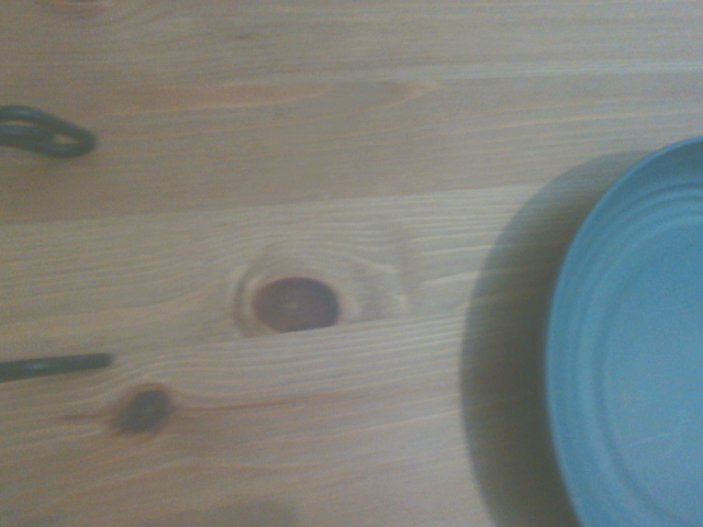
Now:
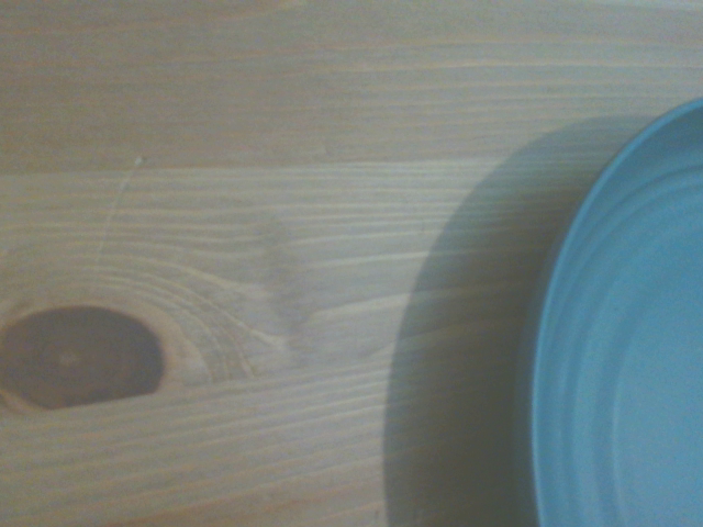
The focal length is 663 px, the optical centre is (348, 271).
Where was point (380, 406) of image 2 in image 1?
[460, 338]
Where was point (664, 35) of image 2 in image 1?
[669, 91]
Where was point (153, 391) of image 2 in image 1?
[335, 324]
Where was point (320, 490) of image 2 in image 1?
[424, 383]
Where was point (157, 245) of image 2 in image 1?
[337, 243]
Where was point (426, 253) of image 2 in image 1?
[491, 245]
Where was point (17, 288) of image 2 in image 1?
[267, 266]
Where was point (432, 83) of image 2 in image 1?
[500, 137]
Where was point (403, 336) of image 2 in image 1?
[475, 298]
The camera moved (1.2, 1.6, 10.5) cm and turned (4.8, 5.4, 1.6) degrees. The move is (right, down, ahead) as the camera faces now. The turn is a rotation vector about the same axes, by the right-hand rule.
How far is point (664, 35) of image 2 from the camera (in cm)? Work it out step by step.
In image 1: (669, 91)
Lens distortion: small
Corrected for the turn = (669, 91) rotated by (-4.8, -5.4, -1.6) degrees = (586, 148)
Parallax in y = 148 - 35 = 113 px
Pixels from centre = 148 - 271 = -123 px
Depth = (focal length × move down - pixels from centre × move ahead) / parallax = (663 × 1.6 - (-123) × 10.5) / 113 = (1060.8 - (-1291.5)) / 113 = 2352.3 / 113 = 20.8 cm
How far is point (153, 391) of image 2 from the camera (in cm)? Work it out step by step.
In image 1: (335, 324)
Lens distortion: small
Corrected for the turn = (335, 324) rotated by (-4.8, -5.4, -1.6) degrees = (274, 382)
Parallax in x = 274 - 153 = 121 px
Pixels from centre = 274 - 348 = -74 px
Depth = (focal length × move right - pixels from centre × move ahead) / parallax = (663 × 1.2 - (-74) × 10.5) / 121 = (795.6 - (-777)) / 121 = 1572.6 / 121 = 13.0 cm
